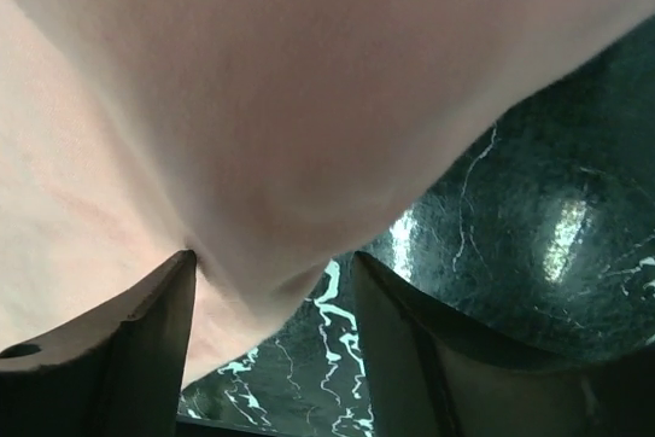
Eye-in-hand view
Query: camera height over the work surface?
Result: 11.6 centimeters
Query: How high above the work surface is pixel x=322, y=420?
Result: 0.0 centimeters
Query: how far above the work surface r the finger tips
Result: 2.2 centimeters
